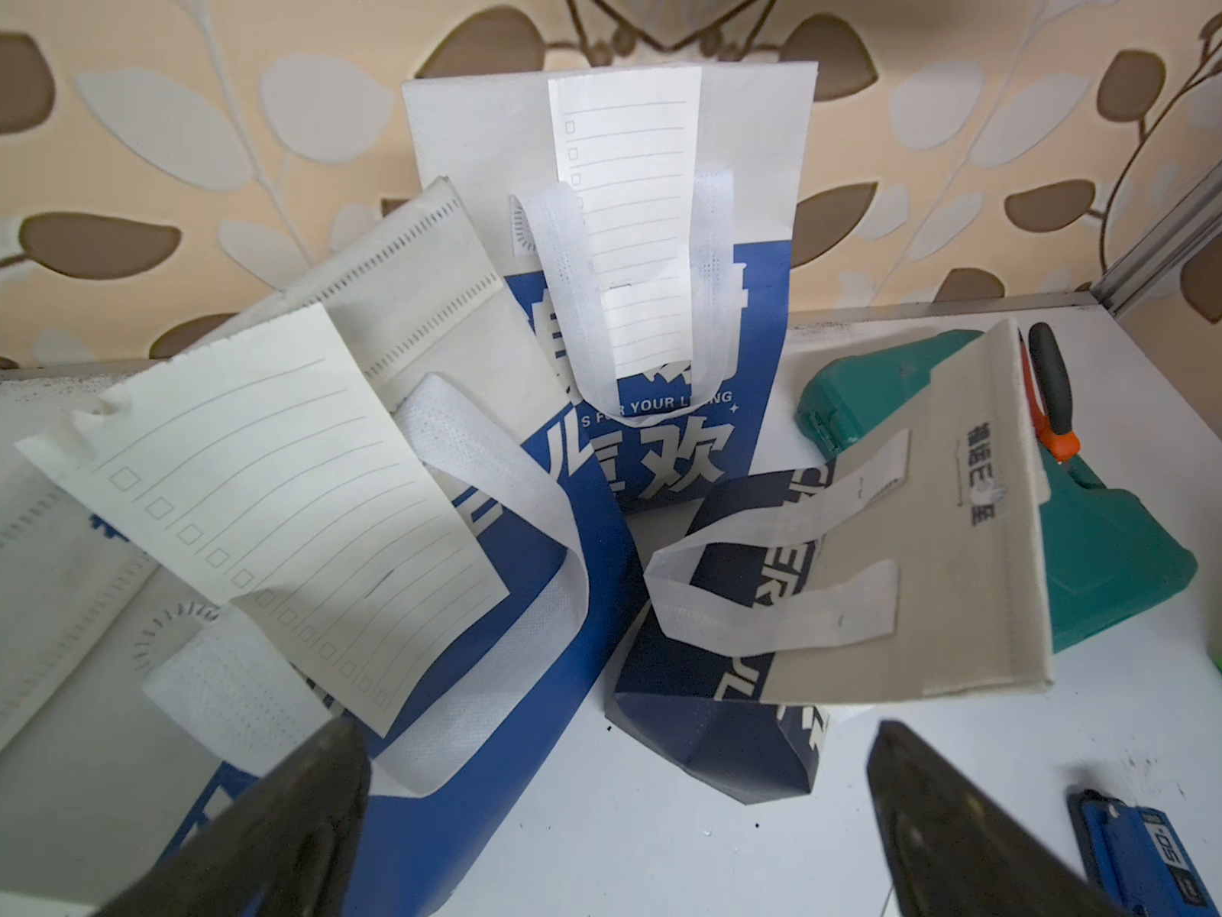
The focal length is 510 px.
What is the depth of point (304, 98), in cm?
33.9
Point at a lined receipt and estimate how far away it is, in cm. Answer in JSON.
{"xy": [250, 466], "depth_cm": 13.1}
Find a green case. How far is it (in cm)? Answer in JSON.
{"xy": [1116, 562], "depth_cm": 35.5}
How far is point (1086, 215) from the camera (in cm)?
53.2
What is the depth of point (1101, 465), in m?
0.471
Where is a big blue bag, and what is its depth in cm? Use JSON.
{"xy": [484, 125], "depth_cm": 21.5}
